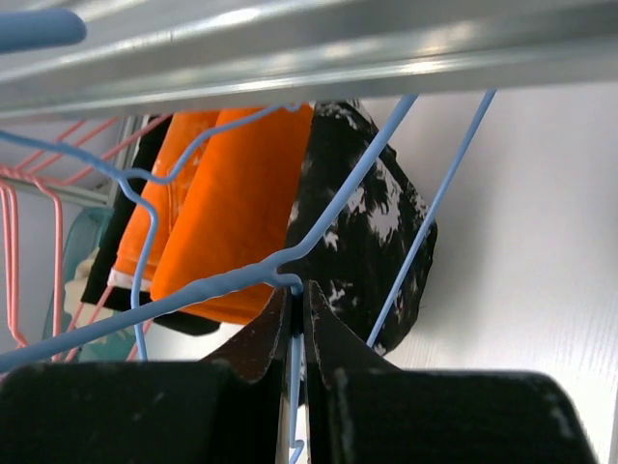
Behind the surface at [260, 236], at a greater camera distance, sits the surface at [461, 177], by 10.5 cm.
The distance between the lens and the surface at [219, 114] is 42.5 cm.
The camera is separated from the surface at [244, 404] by 4.1 cm.
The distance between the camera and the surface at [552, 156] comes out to 47.2 cm.
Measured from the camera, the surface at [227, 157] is 37.6 cm away.
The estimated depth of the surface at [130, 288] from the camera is 40.3 cm.
